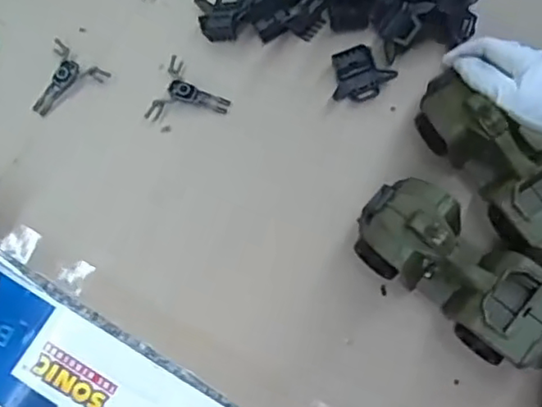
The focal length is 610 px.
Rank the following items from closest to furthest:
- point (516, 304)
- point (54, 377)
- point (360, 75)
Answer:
point (516, 304) → point (54, 377) → point (360, 75)

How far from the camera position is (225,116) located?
2.036 feet

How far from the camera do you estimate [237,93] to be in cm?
62.1

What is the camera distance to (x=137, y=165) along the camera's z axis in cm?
63.8

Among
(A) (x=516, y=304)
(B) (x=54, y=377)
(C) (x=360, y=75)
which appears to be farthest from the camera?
(C) (x=360, y=75)

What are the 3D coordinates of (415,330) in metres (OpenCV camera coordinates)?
(0.129, 0.113, 0.541)

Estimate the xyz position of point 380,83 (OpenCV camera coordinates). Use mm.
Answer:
(110, -121, 614)

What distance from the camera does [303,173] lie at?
60.4cm

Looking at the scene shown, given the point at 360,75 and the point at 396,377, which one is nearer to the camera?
the point at 396,377

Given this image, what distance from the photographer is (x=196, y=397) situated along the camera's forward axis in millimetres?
541

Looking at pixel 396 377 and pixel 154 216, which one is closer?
pixel 396 377

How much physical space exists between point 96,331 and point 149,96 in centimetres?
23.9

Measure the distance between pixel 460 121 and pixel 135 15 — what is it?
1.200ft

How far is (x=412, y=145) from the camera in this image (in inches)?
23.54

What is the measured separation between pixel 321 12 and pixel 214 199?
22.7 cm

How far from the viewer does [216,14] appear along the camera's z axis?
660 mm

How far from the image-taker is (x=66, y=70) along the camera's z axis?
643mm

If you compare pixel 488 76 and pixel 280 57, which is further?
pixel 280 57

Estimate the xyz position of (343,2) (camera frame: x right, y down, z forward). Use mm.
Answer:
(75, -209, 632)

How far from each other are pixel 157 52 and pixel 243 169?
0.154 m

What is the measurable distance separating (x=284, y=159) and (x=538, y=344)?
0.932 ft

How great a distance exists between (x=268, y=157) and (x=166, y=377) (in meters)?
0.230

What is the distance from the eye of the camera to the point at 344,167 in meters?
0.596
